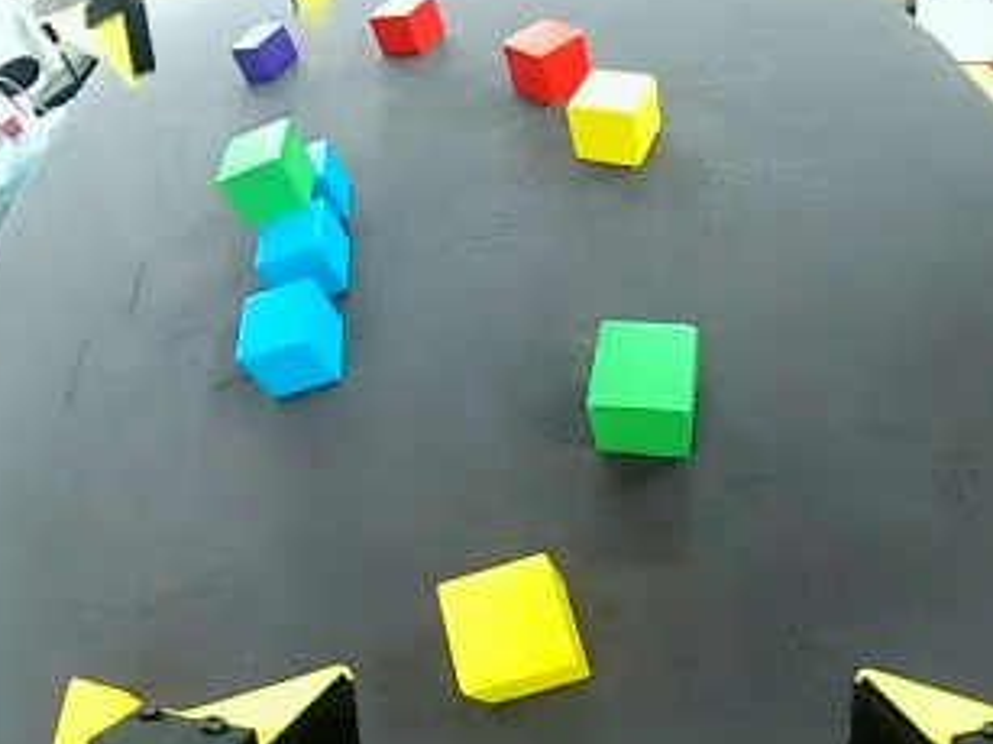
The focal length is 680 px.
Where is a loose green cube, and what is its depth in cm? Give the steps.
Position in the image: (642, 386)
Edges: (642, 321), (642, 454)
Apparent size = 454 - 321 = 133 px
True size ≈ 4.0 cm
Distance = focal length × true size / apparent size = 680 × 4.0 / 133 = 20.5 cm
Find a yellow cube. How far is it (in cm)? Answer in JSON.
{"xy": [512, 629], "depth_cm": 16.5}
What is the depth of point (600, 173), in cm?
28.2
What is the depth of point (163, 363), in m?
0.265
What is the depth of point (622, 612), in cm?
19.2
